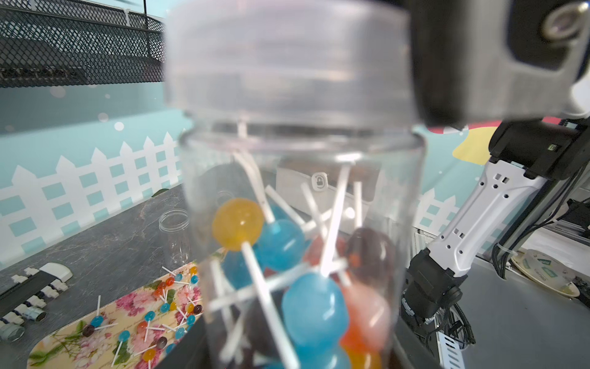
Operator: which is deeper the point at 125,163 or the point at 84,17
Format: JSON
Robot: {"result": "point at 125,163"}
Operator: Tell me the distance from the camera to the point at 491,309. In m, please. Format: JSON
Robot: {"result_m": 0.50}
Operator: How far back from the lens is the point at 109,134, in m? Format: JSON
Robot: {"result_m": 0.51}
Operator: Please report the distance between the lens and the point at 66,62. In m, please. Format: JSON
Robot: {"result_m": 0.29}
Operator: What's the camera depth reading for the point at 168,306, in m? Format: JSON
Robot: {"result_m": 0.37}
Operator: Checking: how far is the point at 491,309 from the point at 168,306, in m? Format: JSON
Robot: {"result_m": 0.73}
Operator: How far is it from the point at 66,62 over to the point at 84,17, in m? Format: JSON
Robot: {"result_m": 0.16}
Operator: Can you tell how far the point at 424,202 is from the camera, in m? Format: JSON
Robot: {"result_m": 0.70}
